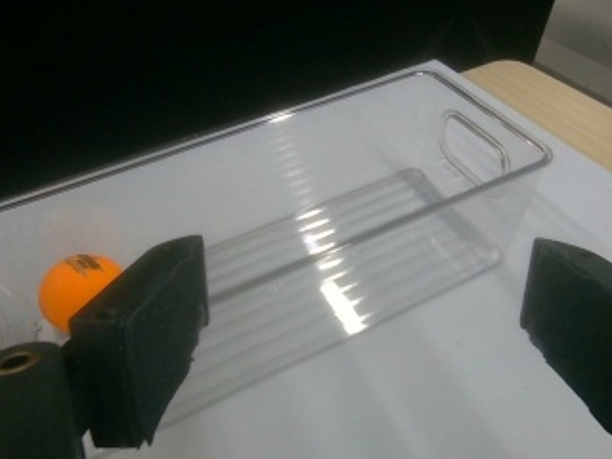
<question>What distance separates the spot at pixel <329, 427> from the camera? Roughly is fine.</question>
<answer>I'd say 18 cm.</answer>
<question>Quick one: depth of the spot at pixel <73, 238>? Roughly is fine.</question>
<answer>Roughly 21 cm from the viewpoint.</answer>
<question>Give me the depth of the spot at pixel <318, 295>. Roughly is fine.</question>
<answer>18 cm.</answer>
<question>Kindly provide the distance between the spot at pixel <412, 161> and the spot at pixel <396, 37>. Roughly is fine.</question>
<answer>It comes to 105 cm.</answer>
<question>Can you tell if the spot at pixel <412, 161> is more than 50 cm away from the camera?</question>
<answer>No.</answer>
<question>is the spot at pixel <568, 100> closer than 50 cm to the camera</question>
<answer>Yes.</answer>
